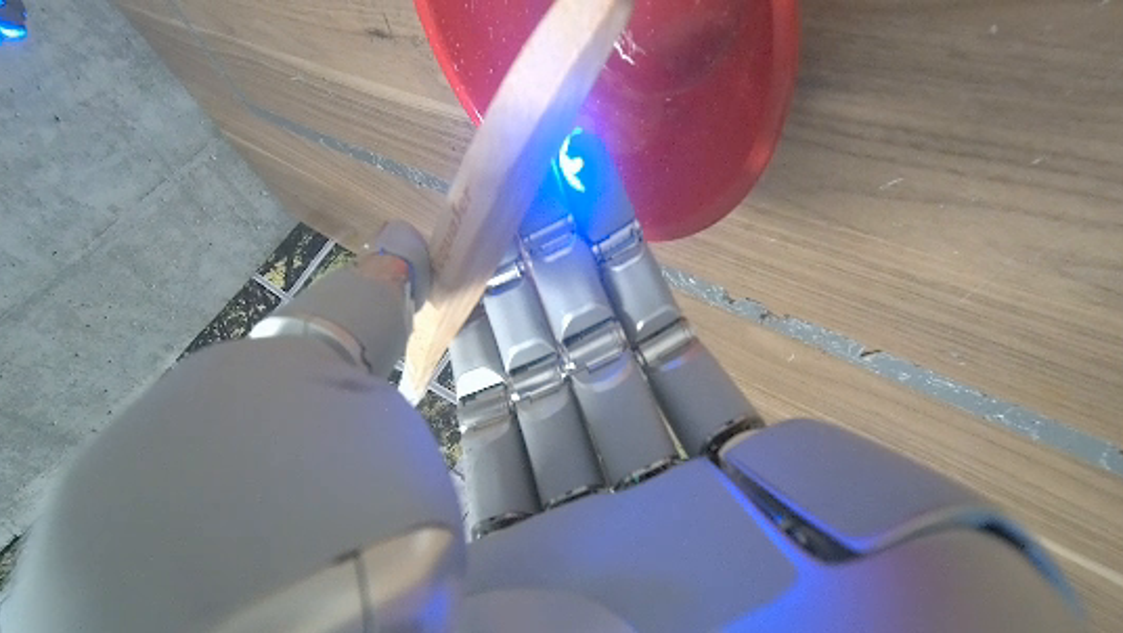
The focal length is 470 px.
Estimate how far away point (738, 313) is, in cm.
30.7
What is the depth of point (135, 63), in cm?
66.6
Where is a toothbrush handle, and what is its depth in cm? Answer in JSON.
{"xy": [499, 179], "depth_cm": 11.1}
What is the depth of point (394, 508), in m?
0.054
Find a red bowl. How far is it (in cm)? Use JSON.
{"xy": [698, 105], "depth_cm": 19.5}
